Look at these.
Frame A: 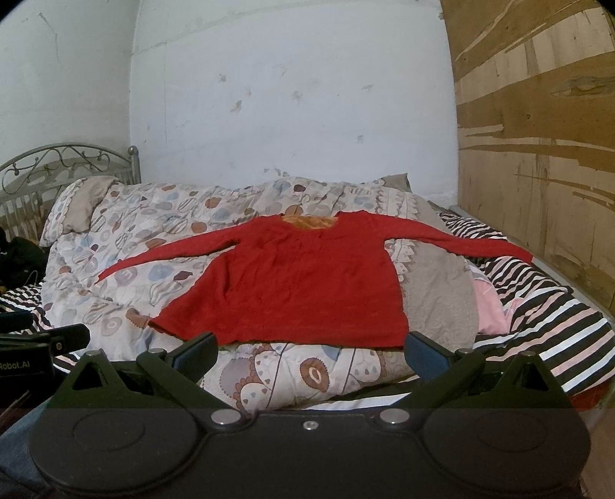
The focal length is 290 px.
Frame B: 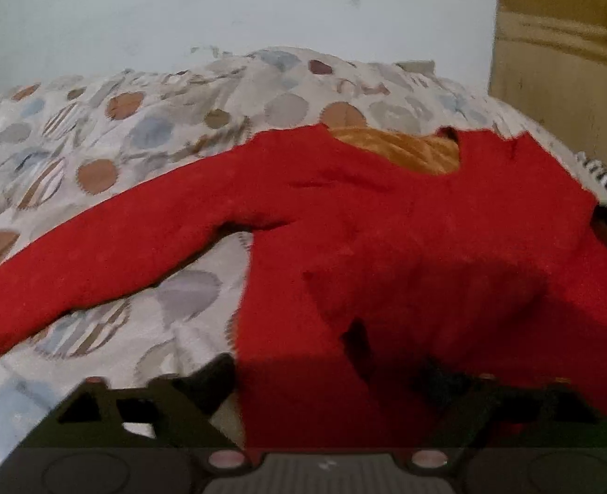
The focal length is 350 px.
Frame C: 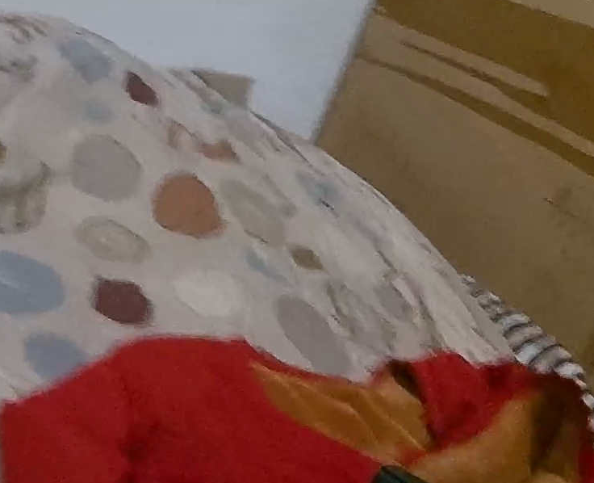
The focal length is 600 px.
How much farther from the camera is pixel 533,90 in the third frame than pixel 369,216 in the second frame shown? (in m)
0.875 m
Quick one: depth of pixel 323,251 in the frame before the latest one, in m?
roughly 0.206 m
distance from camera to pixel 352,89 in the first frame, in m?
roughly 1.459 m
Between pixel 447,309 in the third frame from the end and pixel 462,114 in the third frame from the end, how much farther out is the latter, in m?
roughly 0.924 m
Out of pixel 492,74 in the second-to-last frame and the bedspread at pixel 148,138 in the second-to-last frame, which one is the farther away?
pixel 492,74 in the second-to-last frame
